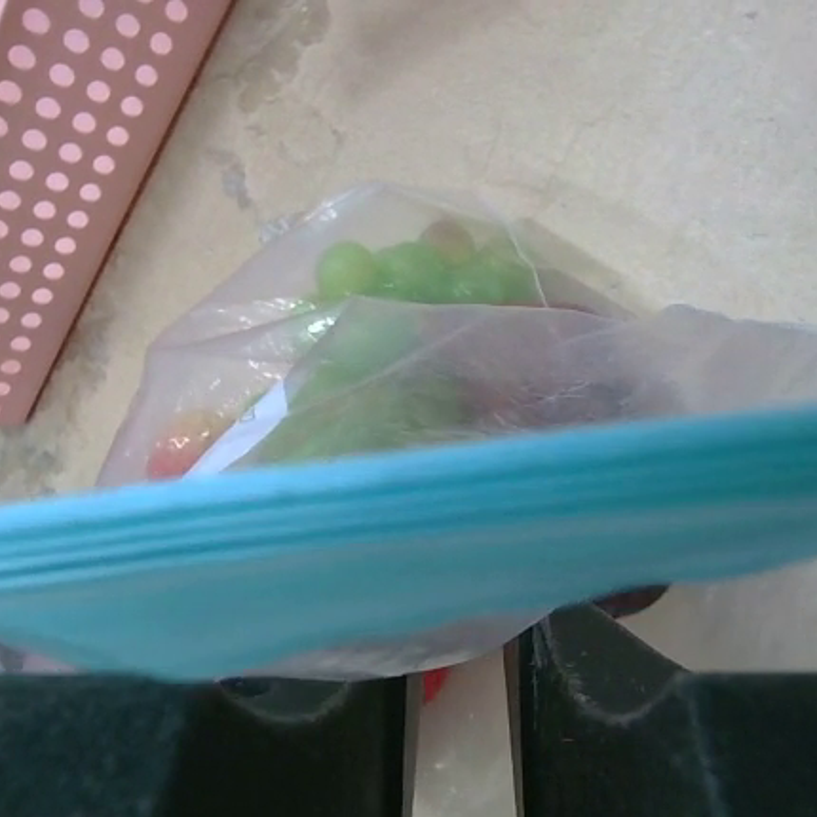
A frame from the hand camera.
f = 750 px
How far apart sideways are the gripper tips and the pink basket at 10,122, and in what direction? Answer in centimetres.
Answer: left: 18.4 cm
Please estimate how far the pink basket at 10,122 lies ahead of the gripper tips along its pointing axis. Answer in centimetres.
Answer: 21.4 cm
